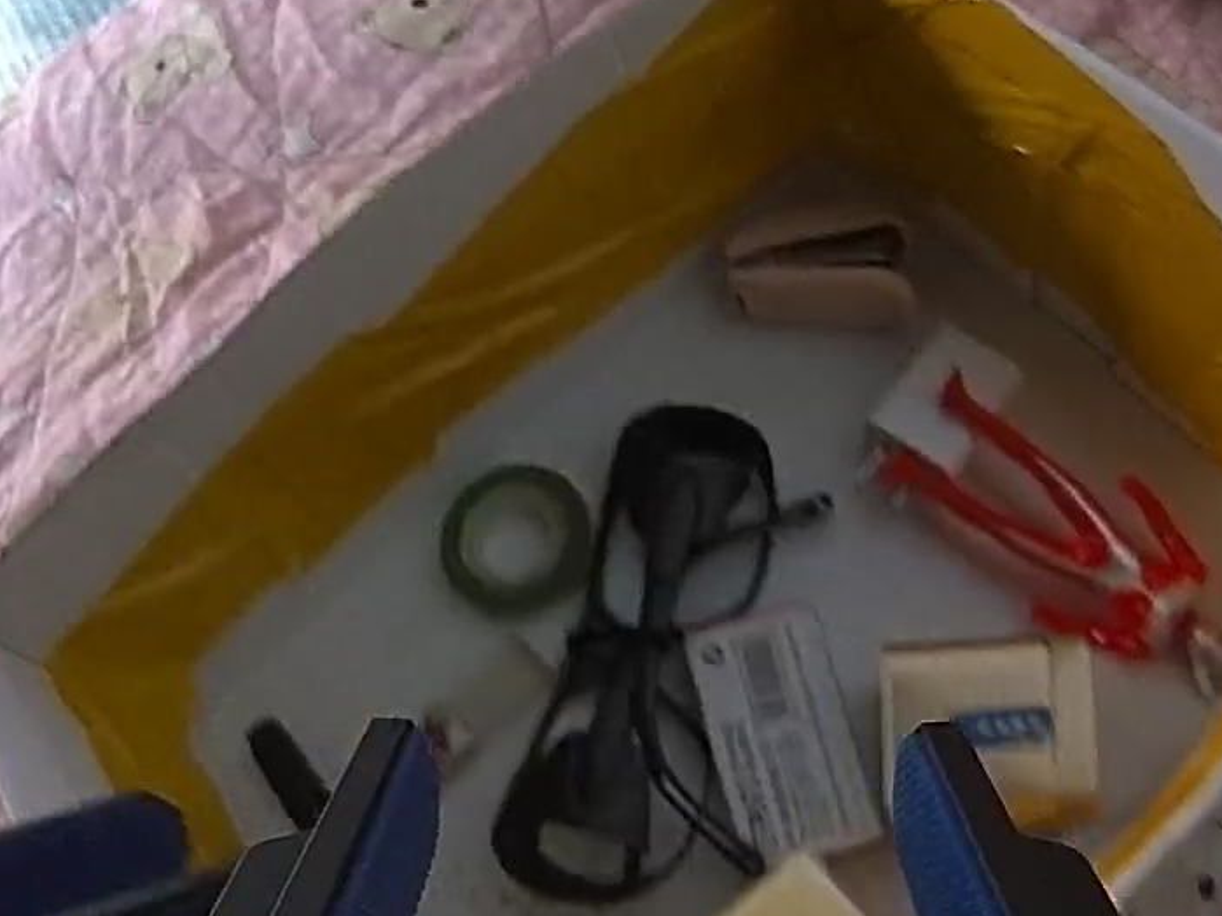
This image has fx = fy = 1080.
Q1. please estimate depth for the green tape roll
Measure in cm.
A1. 32.6 cm

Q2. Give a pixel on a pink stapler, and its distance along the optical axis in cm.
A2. [817, 259], 33.5 cm

